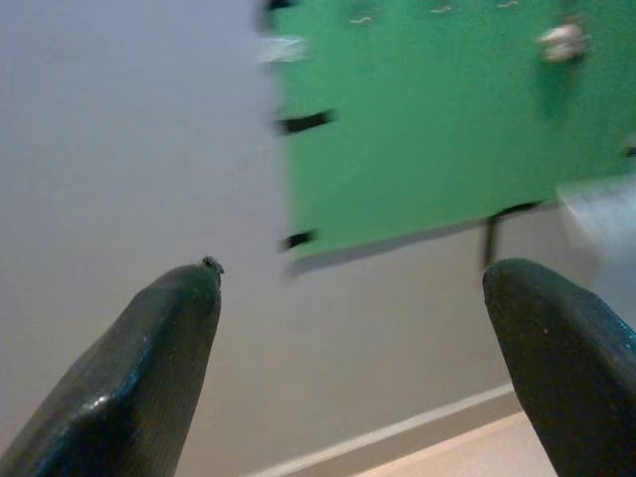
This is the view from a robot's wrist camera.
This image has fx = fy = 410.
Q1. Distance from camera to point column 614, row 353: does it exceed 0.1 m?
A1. no

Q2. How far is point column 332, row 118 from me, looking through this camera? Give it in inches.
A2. The depth is 18.9 in.

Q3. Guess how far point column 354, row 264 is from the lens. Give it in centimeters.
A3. It's 58.1 cm away.

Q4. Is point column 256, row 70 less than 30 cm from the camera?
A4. no

